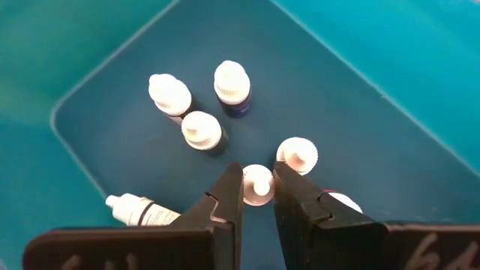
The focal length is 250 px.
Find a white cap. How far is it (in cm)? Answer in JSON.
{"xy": [259, 190], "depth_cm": 10.2}
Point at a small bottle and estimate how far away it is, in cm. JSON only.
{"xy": [230, 77], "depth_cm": 10.9}
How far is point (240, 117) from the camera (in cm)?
15.0
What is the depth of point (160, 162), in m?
0.150
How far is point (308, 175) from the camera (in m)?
0.143
